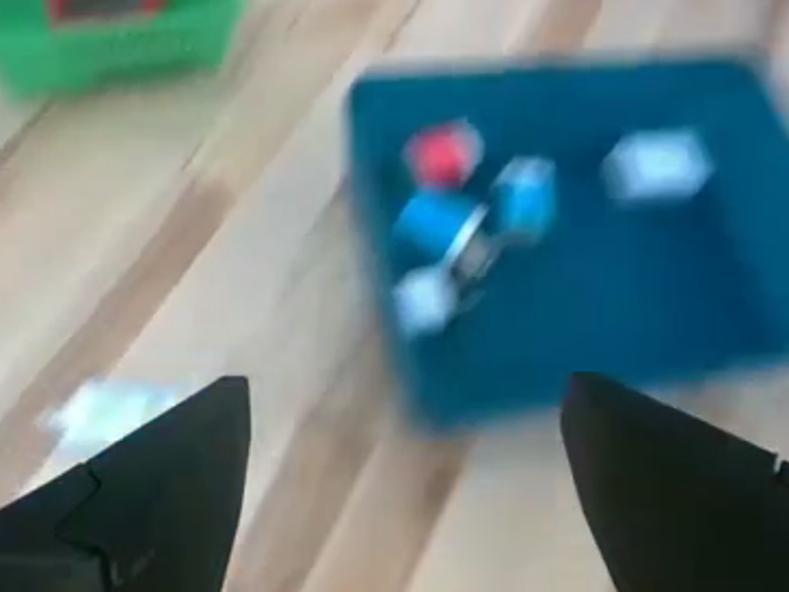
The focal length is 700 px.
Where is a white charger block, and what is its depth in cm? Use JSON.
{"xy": [658, 167], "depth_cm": 42.4}
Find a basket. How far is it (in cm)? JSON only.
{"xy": [48, 59], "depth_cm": 38.5}
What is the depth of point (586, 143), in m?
0.454
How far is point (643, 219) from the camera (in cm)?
43.6
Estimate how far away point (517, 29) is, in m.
0.498
